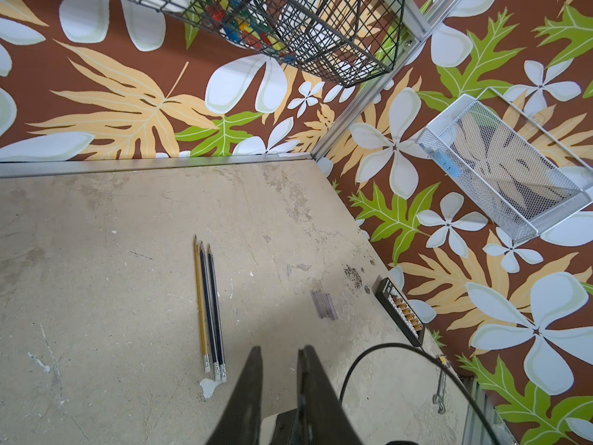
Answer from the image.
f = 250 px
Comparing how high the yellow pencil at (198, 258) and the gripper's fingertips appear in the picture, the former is higher.
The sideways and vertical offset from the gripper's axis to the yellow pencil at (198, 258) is 13.0 cm left and 13.7 cm down.
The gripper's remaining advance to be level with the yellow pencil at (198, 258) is 25.9 cm.
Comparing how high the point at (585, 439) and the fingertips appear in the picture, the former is lower.
